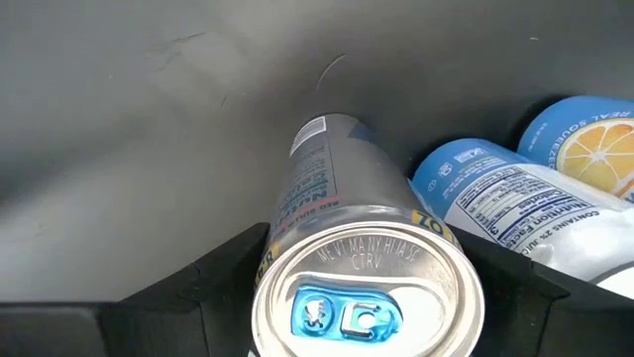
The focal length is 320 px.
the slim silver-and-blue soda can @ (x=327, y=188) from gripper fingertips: 35 mm
